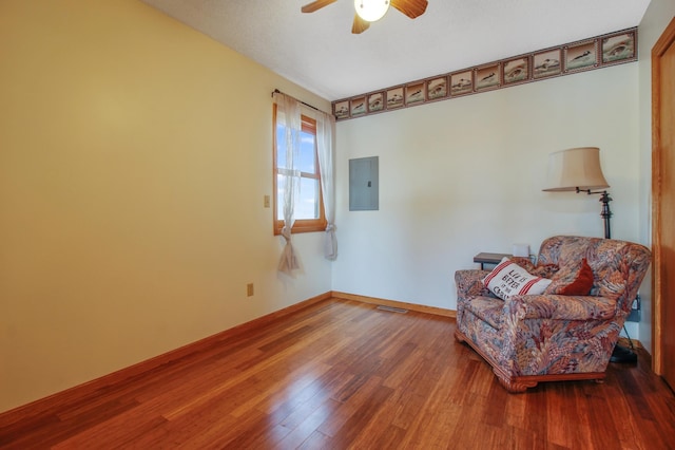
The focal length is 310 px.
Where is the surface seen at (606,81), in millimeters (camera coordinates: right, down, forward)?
(2276, -1207, 2578)

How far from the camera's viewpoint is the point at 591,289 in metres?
1.96

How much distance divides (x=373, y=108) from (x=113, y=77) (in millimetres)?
2635

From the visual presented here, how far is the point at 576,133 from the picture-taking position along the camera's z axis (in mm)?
2693

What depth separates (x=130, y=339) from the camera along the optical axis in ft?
6.88

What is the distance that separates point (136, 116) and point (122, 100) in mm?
117

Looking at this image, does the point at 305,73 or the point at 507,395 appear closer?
the point at 507,395

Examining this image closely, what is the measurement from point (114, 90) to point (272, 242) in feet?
5.81

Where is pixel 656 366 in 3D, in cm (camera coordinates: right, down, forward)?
(214, 94, 204)

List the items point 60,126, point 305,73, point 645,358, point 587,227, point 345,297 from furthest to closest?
point 345,297 → point 305,73 → point 587,227 → point 645,358 → point 60,126

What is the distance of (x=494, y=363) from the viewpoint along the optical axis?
2027mm

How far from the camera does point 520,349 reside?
182cm

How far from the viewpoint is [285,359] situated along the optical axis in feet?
7.63

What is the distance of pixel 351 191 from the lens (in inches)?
156

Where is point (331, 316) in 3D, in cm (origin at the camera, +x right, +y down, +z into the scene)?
(-6, 99, 332)

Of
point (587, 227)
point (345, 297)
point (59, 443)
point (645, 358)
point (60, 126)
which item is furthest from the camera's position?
point (345, 297)

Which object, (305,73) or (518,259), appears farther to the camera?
(305,73)

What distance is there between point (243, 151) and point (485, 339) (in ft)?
8.34

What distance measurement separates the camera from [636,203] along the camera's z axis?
2482 millimetres

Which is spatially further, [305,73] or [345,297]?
[345,297]

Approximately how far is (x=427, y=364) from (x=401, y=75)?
2.83m

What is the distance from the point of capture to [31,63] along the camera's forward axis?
5.53ft

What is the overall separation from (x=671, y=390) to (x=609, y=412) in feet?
1.87
